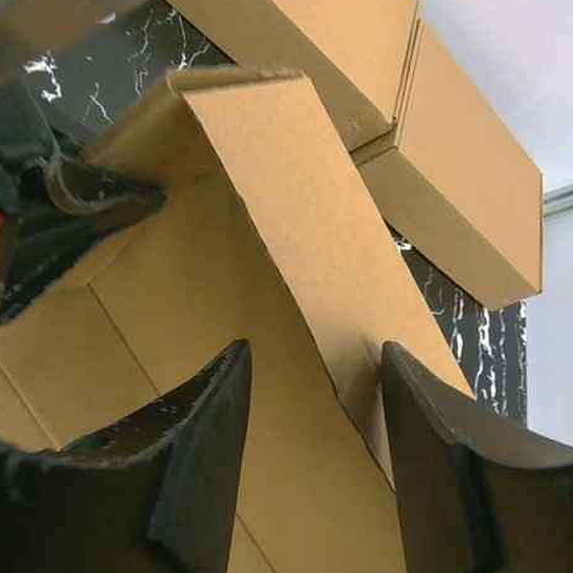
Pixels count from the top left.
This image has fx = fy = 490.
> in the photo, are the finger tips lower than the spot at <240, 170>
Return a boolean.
true
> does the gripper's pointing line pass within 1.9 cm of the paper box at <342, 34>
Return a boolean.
false
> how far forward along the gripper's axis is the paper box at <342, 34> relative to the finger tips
32.7 cm
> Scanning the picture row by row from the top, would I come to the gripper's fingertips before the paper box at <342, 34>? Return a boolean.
false
